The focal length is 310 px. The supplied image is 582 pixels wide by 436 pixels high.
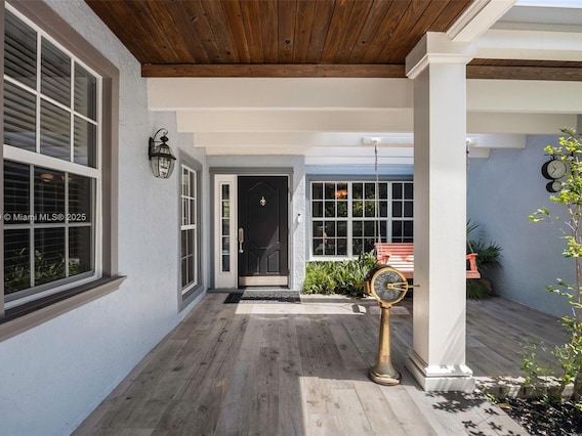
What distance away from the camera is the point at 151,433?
1.90 meters

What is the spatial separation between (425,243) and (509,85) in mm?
1928

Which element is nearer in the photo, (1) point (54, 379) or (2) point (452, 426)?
(1) point (54, 379)

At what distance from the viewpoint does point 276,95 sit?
114 inches

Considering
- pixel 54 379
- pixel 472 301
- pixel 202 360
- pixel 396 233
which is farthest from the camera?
pixel 396 233

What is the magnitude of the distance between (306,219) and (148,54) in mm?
4634

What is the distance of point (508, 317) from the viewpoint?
170 inches

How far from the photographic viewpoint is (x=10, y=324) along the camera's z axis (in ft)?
4.49

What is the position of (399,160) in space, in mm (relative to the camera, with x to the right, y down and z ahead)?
(2142, -1151, 6160)

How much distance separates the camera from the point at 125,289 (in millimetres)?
2507

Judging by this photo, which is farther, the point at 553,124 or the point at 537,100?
the point at 553,124

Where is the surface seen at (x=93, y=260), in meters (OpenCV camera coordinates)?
(-1.46, 0.31, 2.22)

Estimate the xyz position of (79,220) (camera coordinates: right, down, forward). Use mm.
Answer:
(-1469, 18, 2085)

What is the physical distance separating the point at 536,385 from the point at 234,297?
156 inches

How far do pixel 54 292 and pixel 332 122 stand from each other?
3.15 metres

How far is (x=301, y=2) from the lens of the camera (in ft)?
6.63

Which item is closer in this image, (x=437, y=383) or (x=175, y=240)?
(x=437, y=383)

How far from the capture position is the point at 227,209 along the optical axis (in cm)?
574

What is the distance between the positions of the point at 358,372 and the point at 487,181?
15.3ft

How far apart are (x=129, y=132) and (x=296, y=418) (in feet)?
8.51

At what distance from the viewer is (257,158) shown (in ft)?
18.4

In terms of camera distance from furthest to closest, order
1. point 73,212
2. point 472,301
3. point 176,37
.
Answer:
point 472,301, point 176,37, point 73,212

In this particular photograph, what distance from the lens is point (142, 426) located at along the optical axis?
1963 mm
